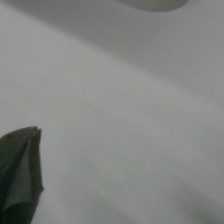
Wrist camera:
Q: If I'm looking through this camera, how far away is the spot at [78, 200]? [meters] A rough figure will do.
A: approximately 0.13 m
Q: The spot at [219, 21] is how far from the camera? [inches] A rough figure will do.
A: approximately 8 in
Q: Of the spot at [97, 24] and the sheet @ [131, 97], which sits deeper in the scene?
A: the spot at [97, 24]
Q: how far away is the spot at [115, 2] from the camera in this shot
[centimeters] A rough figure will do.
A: approximately 21 cm
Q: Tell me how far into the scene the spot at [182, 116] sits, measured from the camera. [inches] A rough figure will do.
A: approximately 6 in
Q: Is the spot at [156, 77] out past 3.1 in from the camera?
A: yes
